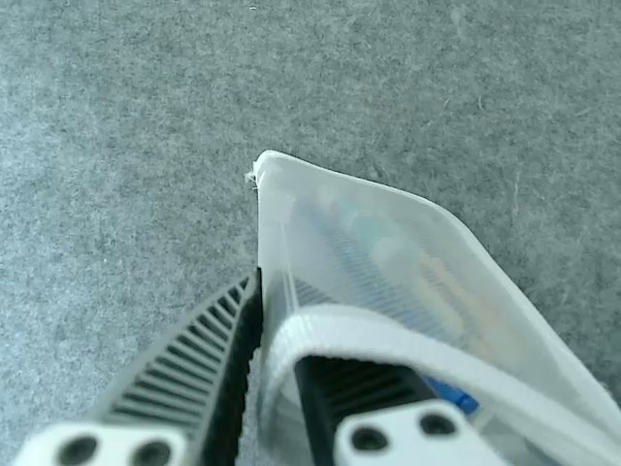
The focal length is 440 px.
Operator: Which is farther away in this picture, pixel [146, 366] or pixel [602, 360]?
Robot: Pixel [602, 360], it's more distant.
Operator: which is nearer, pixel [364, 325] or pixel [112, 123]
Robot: Pixel [364, 325] is in front.
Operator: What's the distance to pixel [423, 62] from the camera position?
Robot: Depth: 297 mm.
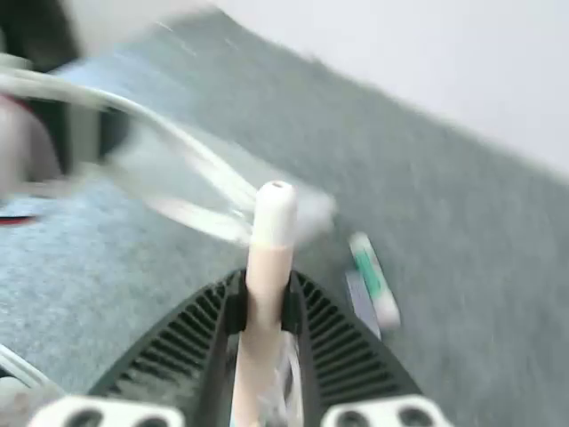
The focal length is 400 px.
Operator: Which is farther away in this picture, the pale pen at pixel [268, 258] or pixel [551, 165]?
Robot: Pixel [551, 165], it's more distant.
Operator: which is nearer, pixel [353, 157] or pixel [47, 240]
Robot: Pixel [47, 240] is in front.
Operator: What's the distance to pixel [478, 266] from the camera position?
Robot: Depth: 381 mm.
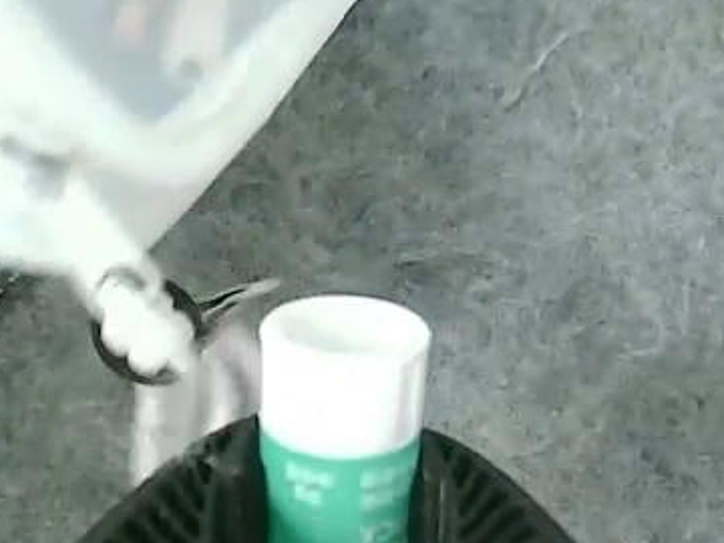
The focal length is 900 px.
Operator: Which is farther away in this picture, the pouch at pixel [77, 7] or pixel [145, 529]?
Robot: The pouch at pixel [77, 7], it's more distant.
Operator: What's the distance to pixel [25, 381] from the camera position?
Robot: Depth: 281 mm.
